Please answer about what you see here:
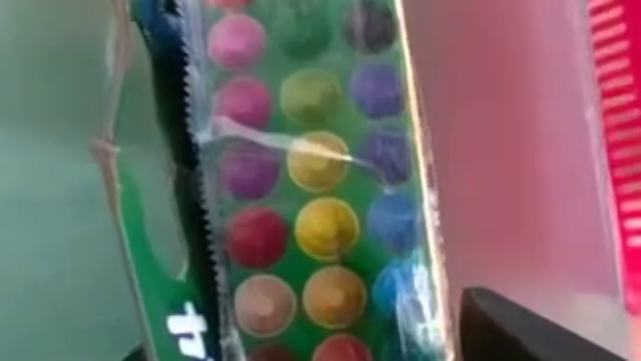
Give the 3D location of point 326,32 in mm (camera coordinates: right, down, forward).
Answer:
(1, -18, 77)

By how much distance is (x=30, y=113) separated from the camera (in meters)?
0.134

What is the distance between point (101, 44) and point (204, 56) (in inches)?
3.21

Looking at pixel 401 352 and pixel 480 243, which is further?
pixel 480 243

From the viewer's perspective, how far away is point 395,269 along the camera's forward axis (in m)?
0.074

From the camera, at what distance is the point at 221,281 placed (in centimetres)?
7.4

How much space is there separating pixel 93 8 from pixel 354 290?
108 mm

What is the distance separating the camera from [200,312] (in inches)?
2.75

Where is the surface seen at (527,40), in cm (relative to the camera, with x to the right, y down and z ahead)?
(5.4, -3.6, 17.0)

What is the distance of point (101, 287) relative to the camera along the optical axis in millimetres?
135

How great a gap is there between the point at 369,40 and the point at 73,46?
0.301ft

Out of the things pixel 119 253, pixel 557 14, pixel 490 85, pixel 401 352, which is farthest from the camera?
pixel 490 85

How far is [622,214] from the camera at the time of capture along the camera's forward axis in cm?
25.1

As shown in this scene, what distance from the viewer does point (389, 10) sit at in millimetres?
78

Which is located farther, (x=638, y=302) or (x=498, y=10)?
(x=498, y=10)

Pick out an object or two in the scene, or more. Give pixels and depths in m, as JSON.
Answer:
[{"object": "yellow-and-green crayon box", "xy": [296, 125], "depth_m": 0.076}]

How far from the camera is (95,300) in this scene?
0.438 ft

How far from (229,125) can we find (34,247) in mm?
74
